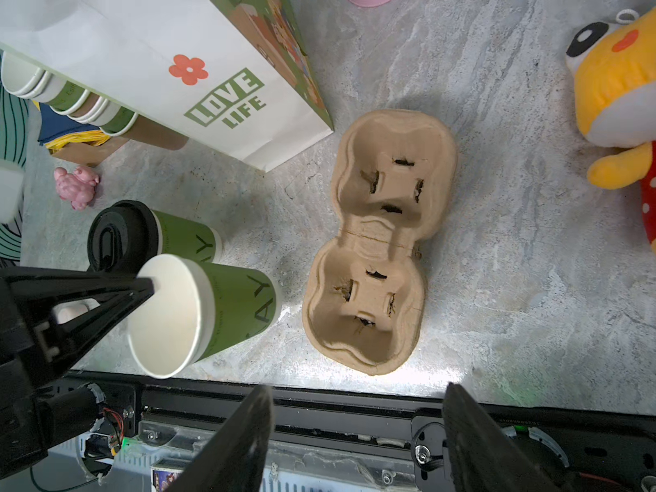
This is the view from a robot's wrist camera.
[request] Name the horizontal direction in the image that the yellow plush toy should be moved to align with the gripper.
[reply] left
[request] Hey, how would you shift the brown cup carrier at (362, 311) so it ends up where the yellow plush toy at (654, 70) is? Use the camera's left/right, up/down and forward/back.
[reply] right by 19.6 centimeters / up by 17.5 centimeters / back by 9.1 centimeters
